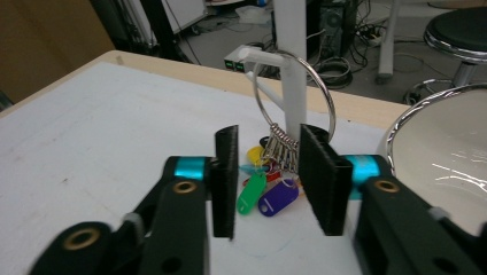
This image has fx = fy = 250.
If the white bowl at (437,134) were slid sideways to the farther side edge of the photo, which edge would it reach, left or right? Answer: left
If the arm reached for the image centre instead of the white bowl at (437,134), which way would it need to shift to reach the white bowl at (437,134), right or left? Answer: right
